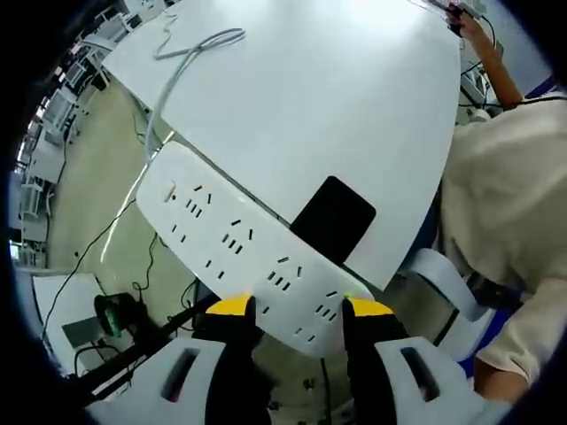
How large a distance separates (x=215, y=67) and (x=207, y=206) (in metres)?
0.183

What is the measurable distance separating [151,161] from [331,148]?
172 millimetres

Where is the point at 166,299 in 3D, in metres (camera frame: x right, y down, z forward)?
(-0.784, 0.525, 0.820)

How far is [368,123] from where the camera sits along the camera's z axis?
0.155 metres

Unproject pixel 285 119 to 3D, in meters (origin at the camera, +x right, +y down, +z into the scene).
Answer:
(-0.010, -0.083, 0.152)

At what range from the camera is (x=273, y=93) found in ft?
0.513

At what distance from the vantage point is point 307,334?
0.385ft

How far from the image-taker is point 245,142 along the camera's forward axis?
5.82 inches

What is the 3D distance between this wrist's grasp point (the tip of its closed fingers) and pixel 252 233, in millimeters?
46

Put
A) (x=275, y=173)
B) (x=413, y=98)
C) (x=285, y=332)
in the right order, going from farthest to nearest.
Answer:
(x=413, y=98), (x=275, y=173), (x=285, y=332)

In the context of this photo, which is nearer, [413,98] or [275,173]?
[275,173]

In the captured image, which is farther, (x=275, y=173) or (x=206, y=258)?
(x=275, y=173)

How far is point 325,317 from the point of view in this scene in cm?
11.9

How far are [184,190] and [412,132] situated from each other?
0.225 metres

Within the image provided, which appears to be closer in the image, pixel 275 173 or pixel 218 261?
pixel 218 261

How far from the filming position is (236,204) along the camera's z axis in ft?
0.415

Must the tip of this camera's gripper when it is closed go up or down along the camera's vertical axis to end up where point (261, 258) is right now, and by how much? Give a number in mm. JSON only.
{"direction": "up", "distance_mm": 19}

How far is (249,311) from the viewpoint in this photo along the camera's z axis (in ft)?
0.303

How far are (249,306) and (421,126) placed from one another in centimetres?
23.7

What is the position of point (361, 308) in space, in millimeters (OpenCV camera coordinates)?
(36, 53, 88)

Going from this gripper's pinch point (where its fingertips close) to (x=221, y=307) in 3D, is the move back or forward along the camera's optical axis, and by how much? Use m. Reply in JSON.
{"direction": "back", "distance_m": 0.043}

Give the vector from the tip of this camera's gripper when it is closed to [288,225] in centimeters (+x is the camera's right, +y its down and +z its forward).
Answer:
(-0.4, -4.1, 1.8)

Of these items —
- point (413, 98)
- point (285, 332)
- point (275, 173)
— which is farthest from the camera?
point (413, 98)

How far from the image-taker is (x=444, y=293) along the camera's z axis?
21.2 centimetres

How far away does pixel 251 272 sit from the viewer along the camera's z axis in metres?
0.122

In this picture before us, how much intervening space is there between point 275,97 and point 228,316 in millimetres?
181
